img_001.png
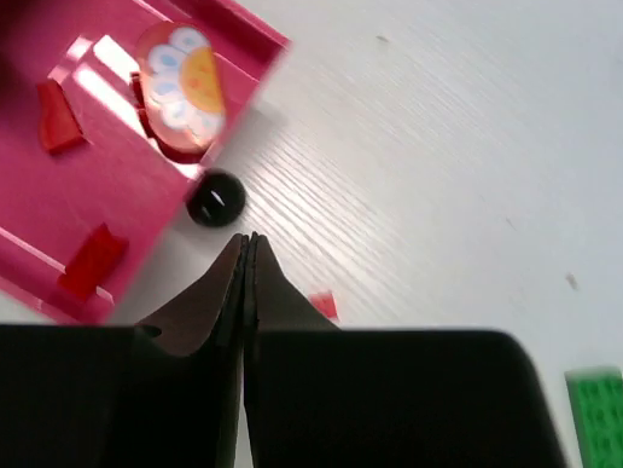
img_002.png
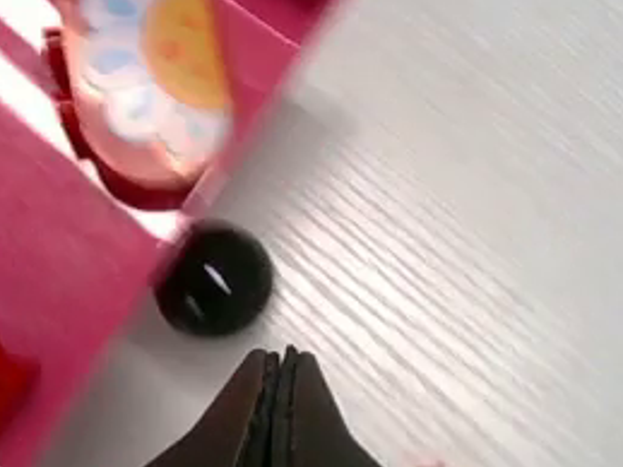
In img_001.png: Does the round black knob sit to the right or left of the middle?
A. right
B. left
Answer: B.
